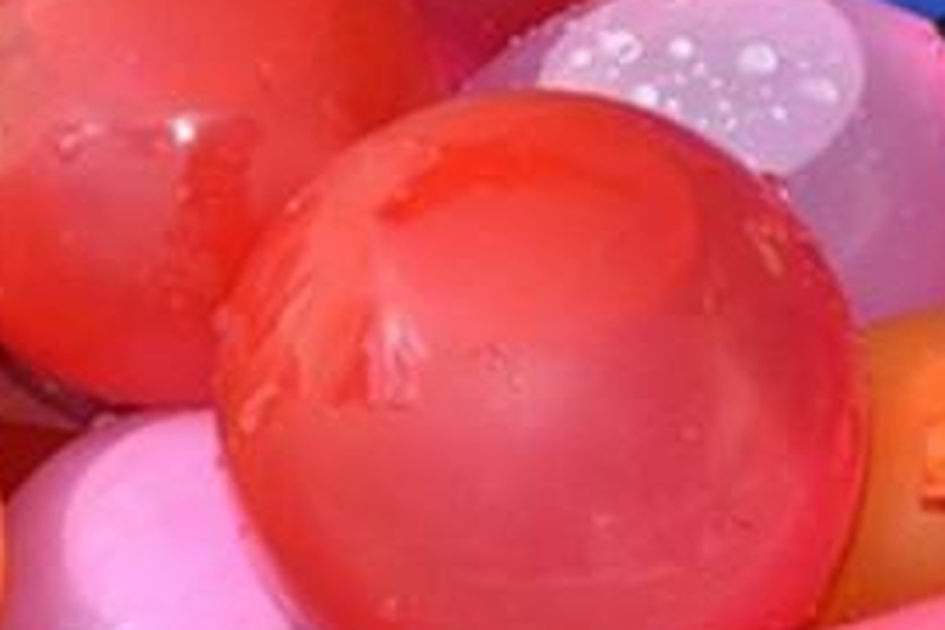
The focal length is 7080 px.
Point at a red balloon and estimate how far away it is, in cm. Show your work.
Position in the image: (544, 404)
Endpoints: (222, 362), (859, 439)
Apparent size = sqrt((859 - 222)**2 + (439 - 362)**2) = 642 px
Physical size ~ 6.8 cm
Depth = focal length * physical size / apparent size = 7080 * 6.8 / 642 = 75.0 cm
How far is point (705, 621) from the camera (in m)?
0.75
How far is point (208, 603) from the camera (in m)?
0.78
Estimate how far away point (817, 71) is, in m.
0.81
